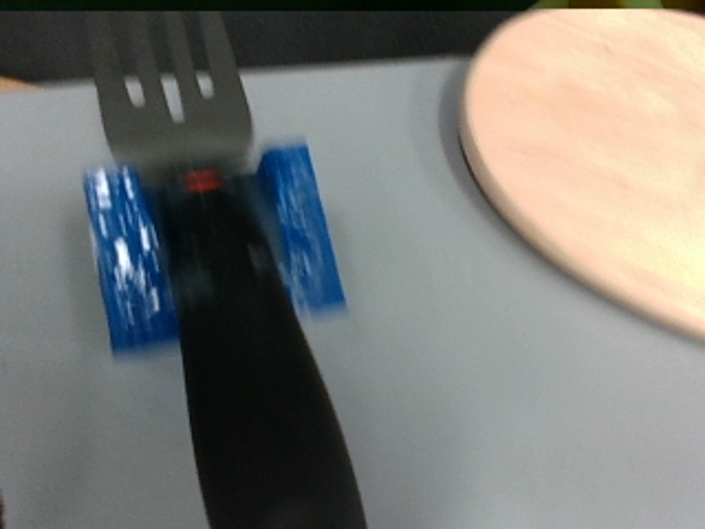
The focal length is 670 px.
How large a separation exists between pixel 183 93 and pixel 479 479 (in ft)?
0.46

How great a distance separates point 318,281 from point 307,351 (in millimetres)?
25

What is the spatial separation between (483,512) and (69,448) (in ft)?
0.34

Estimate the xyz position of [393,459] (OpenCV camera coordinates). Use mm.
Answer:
(8, 52, 178)

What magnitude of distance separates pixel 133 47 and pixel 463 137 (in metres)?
0.11

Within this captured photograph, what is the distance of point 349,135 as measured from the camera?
213 mm

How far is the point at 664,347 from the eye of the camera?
20.4cm

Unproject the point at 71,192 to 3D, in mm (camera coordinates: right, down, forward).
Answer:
(-81, -20, 188)

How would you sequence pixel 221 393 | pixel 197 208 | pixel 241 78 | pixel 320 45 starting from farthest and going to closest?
pixel 320 45 > pixel 241 78 > pixel 197 208 > pixel 221 393

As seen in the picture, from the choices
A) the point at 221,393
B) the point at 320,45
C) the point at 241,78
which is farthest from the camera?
the point at 320,45

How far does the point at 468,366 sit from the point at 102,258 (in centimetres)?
10.2

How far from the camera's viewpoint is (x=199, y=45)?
21.4 cm

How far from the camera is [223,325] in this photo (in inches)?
4.91

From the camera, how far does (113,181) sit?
146 mm

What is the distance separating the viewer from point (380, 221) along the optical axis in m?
0.20

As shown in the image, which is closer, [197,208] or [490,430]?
[197,208]

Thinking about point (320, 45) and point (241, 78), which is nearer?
point (241, 78)

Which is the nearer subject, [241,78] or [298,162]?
[298,162]

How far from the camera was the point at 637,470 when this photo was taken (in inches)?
7.44

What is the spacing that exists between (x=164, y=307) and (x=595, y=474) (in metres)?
0.12

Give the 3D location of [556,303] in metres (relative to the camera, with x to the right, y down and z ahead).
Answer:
(0.058, 0.012, 0.204)

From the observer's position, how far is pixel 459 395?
0.19 m

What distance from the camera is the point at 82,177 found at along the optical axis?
0.19 m
